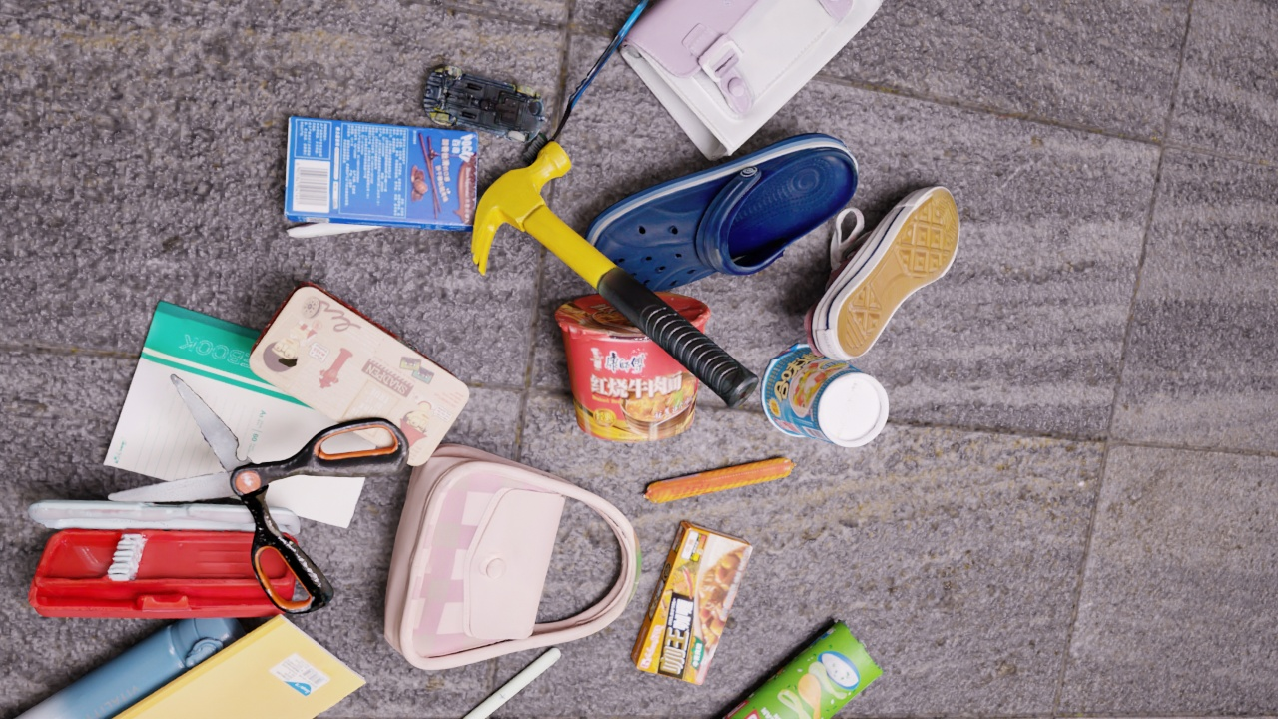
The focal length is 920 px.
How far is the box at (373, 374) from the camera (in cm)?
78.6
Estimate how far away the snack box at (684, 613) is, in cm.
92.7
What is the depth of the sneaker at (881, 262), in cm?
89.1
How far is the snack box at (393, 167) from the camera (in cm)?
78.6
